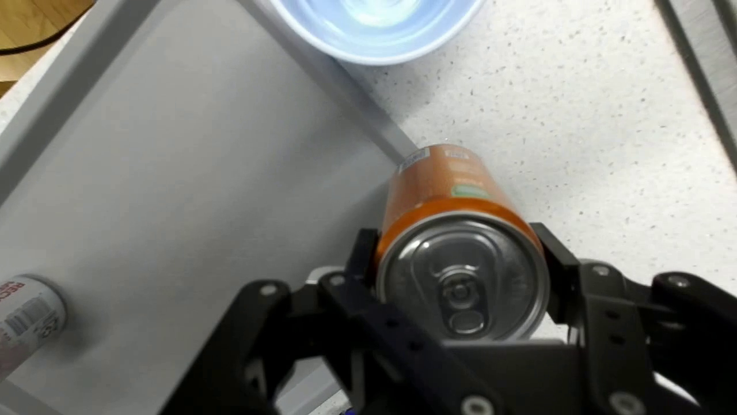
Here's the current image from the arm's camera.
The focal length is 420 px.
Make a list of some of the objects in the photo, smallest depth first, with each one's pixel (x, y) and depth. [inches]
1. gray plastic tray: [174, 157], 11.7 in
2. white can: [31, 313], 12.1 in

